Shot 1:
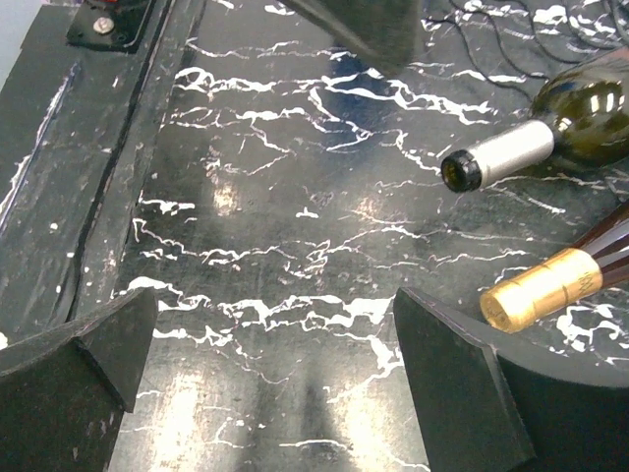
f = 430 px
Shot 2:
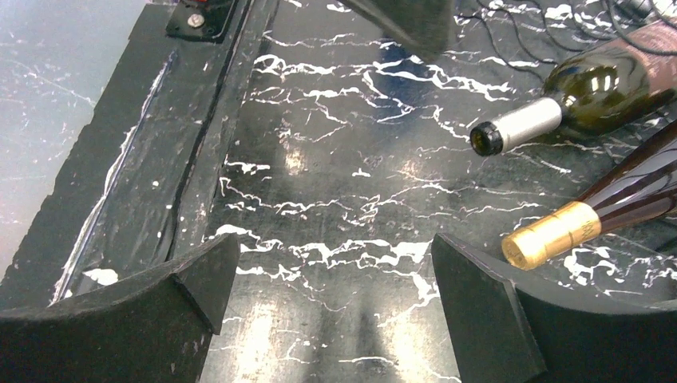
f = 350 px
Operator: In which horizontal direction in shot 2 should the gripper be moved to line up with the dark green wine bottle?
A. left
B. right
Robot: B
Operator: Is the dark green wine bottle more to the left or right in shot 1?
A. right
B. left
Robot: A
